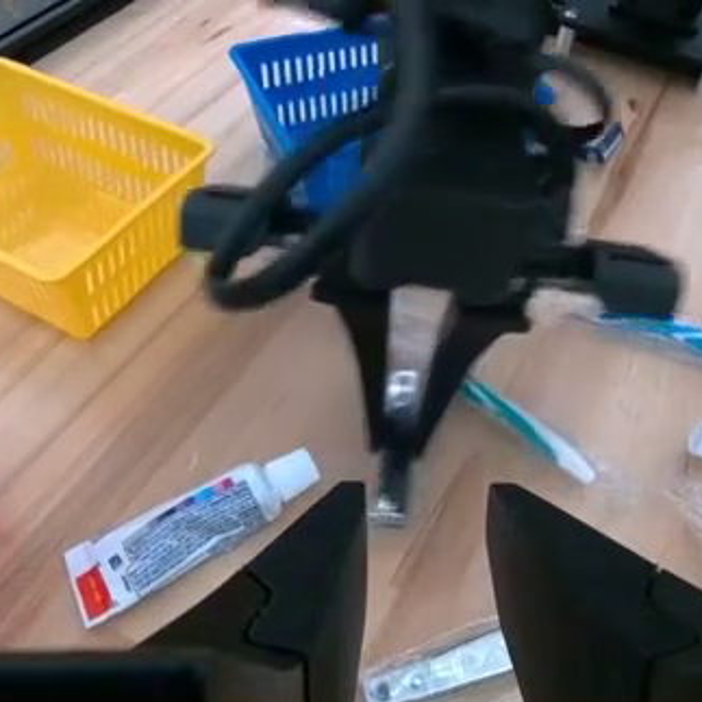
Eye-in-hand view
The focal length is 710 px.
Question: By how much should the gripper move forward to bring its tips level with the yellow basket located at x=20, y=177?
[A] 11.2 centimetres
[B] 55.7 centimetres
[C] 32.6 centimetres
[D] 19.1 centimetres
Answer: C

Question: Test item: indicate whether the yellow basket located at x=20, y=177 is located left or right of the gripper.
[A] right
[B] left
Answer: B

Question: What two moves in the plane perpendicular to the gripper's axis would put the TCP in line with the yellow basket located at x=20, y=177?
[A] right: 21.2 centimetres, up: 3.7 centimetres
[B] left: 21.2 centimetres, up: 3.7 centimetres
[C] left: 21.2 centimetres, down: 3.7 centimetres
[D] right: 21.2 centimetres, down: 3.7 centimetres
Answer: B

